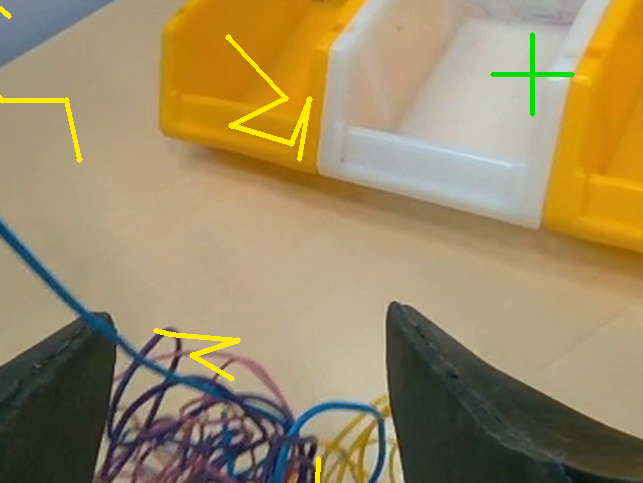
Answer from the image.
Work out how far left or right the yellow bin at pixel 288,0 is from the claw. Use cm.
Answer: 1.8 centimeters right
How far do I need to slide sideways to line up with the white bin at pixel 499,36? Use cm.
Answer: 14.9 centimeters right
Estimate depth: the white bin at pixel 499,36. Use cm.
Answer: 43.6 centimeters
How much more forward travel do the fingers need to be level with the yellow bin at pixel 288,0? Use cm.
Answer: 36.2 centimeters
